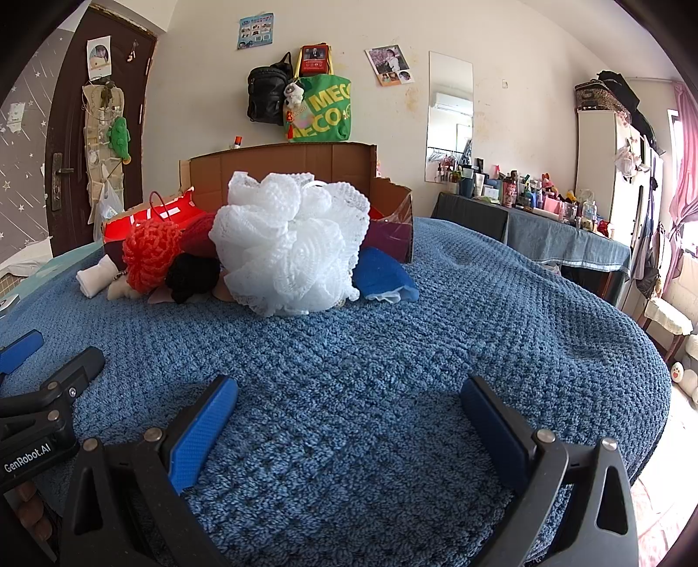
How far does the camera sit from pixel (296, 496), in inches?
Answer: Roughly 2.5 in
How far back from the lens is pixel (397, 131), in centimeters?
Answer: Roughly 124.1 cm
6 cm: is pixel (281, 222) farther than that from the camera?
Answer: Yes
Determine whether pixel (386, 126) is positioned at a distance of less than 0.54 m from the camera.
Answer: No
